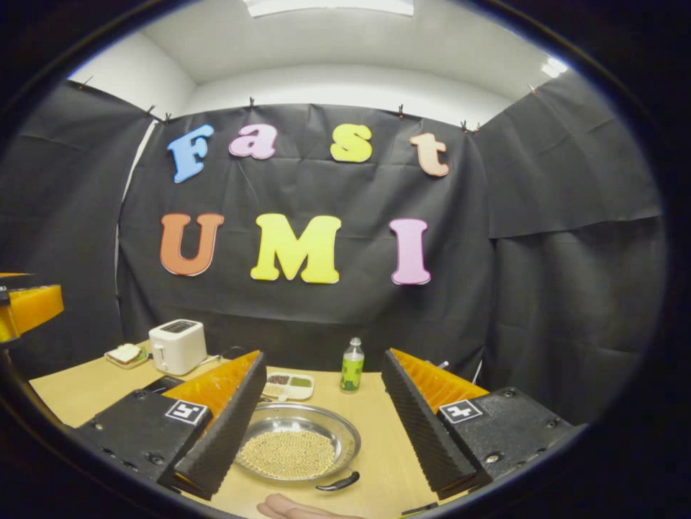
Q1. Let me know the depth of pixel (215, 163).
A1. Around 34.8 in.

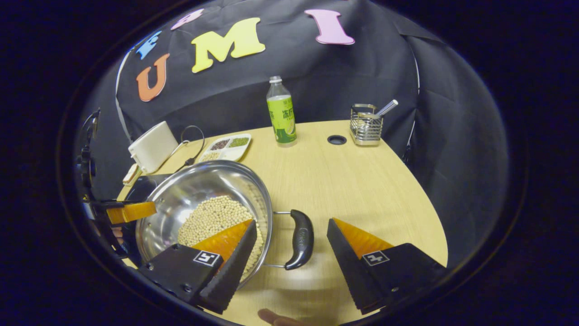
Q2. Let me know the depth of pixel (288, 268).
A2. Around 4.3 in.

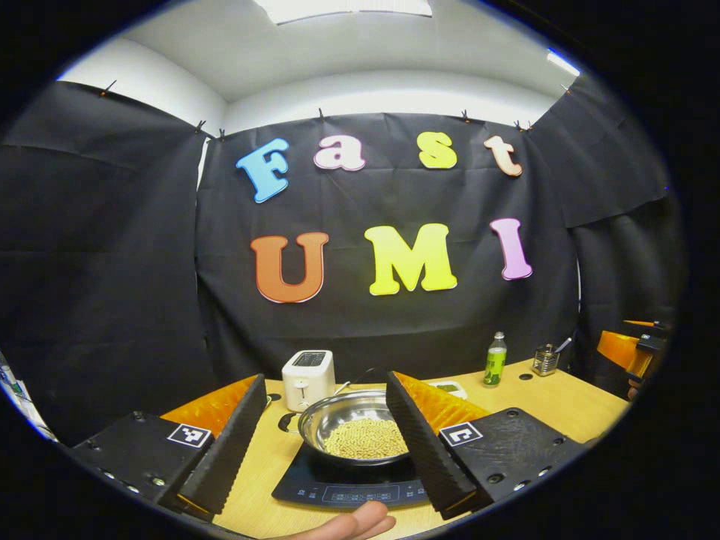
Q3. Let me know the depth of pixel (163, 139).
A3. Around 25.6 in.

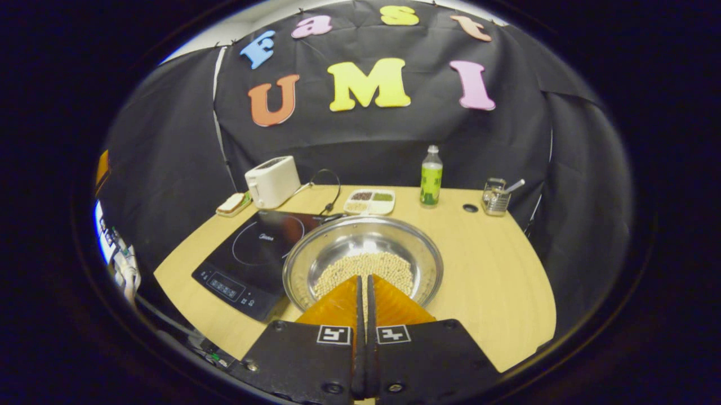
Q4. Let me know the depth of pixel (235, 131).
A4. Around 28.7 in.

